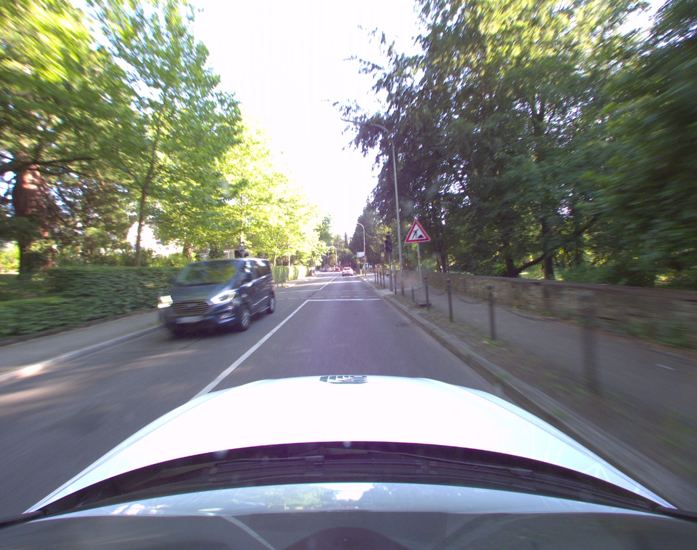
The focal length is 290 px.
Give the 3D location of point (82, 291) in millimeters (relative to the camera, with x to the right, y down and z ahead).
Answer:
(-7714, 473, 8155)

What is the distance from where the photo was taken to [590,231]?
10.5m

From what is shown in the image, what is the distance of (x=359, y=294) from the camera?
16440 millimetres

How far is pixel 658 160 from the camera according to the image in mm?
4986

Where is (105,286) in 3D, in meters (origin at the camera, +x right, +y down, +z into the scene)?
(-7.75, 0.34, 8.98)

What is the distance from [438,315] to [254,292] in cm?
530

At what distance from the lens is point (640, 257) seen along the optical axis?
5.69 m

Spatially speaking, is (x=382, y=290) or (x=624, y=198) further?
(x=382, y=290)

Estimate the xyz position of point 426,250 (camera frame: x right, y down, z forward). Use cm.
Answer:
(752, -235, 2838)

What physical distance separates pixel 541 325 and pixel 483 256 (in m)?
9.33

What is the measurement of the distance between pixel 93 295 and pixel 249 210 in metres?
19.3

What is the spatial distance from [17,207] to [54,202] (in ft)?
7.70

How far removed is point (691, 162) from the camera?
449 centimetres

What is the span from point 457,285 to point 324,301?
608cm

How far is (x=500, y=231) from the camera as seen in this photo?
11.5 metres

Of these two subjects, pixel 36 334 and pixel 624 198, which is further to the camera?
pixel 36 334

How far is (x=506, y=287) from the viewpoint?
905 centimetres

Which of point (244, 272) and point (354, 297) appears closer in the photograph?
point (244, 272)

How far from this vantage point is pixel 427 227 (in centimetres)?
2276

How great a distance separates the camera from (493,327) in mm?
6392

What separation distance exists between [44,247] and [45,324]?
61.6 ft

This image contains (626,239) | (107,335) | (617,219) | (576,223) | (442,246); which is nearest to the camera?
(626,239)

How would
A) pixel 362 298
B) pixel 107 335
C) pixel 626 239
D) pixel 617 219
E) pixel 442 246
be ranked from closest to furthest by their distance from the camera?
pixel 626 239
pixel 617 219
pixel 107 335
pixel 362 298
pixel 442 246
